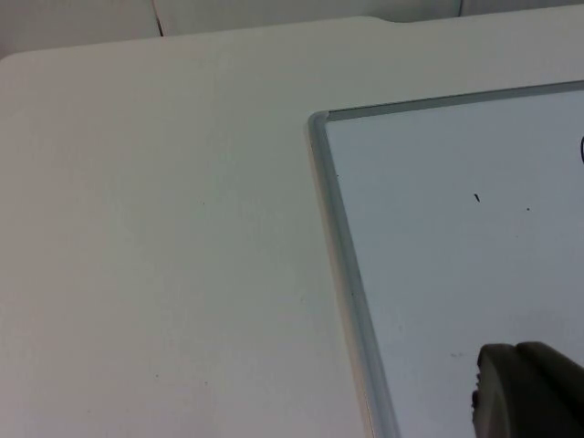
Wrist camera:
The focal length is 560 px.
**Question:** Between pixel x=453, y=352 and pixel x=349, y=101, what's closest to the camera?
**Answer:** pixel x=453, y=352

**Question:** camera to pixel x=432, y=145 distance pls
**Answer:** 56.7 centimeters

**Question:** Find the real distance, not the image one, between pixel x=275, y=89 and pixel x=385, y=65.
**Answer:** 13.7 centimeters

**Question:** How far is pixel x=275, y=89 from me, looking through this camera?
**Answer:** 64.5 centimeters

